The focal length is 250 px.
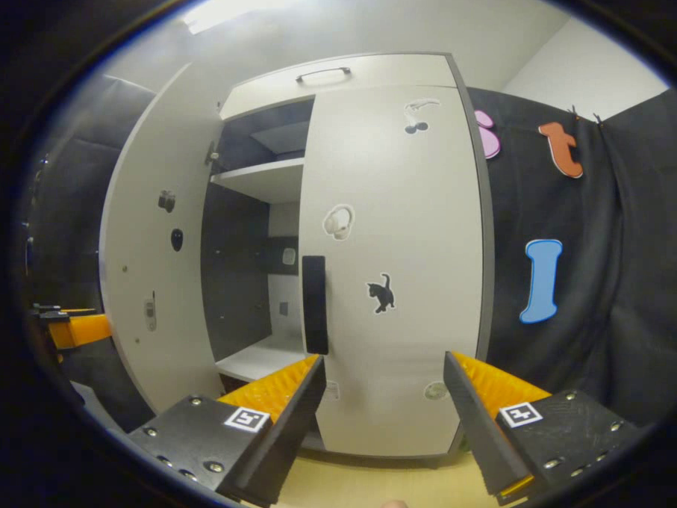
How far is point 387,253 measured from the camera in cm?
31.6

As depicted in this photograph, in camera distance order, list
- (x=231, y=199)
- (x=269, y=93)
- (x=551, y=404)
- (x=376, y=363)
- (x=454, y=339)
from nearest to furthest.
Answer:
(x=551, y=404), (x=454, y=339), (x=376, y=363), (x=269, y=93), (x=231, y=199)

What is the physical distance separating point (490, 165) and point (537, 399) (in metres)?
0.744

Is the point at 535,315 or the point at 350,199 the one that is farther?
the point at 535,315

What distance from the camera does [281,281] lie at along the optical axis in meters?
0.691

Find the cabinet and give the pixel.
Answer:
[342, 69]

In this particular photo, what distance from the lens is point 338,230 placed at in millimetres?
337

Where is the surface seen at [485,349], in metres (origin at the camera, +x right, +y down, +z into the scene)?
(0.204, 0.159, 0.270)

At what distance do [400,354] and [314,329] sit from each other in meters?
0.130

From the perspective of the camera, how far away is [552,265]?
0.517m

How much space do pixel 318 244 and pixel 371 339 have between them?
17.3 cm

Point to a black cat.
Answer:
(380, 293)

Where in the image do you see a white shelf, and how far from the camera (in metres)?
[264, 179], 0.457 metres

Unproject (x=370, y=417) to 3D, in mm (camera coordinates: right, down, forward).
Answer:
(40, 322, 324)

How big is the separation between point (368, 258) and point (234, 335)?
413mm

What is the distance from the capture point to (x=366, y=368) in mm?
325

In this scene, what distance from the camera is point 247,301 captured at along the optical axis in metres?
0.590

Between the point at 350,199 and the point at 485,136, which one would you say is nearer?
the point at 350,199

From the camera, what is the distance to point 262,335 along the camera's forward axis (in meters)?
0.642

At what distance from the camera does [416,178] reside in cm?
30.6
